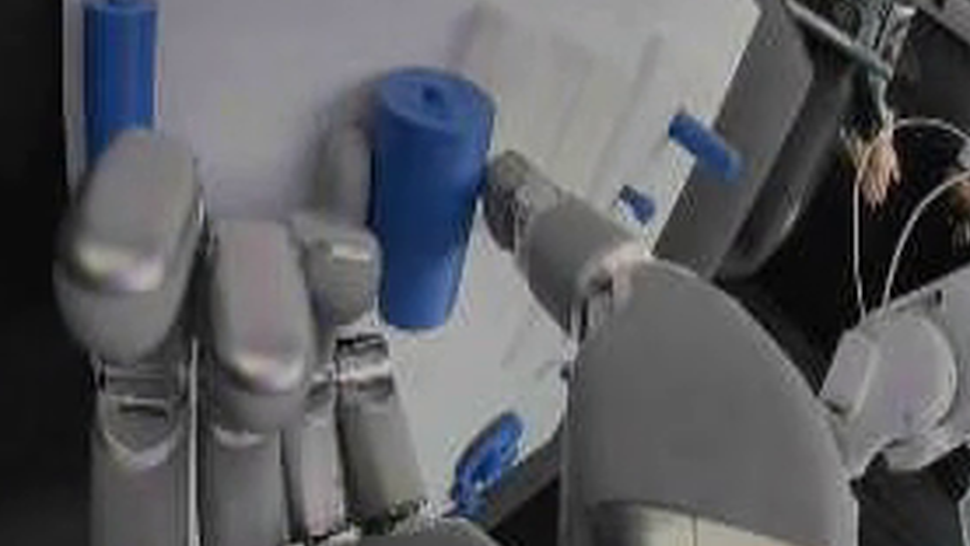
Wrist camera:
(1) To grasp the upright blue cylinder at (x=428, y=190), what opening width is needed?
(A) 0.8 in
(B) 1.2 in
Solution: B
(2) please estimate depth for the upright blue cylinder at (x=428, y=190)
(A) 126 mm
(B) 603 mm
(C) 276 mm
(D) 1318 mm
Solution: A
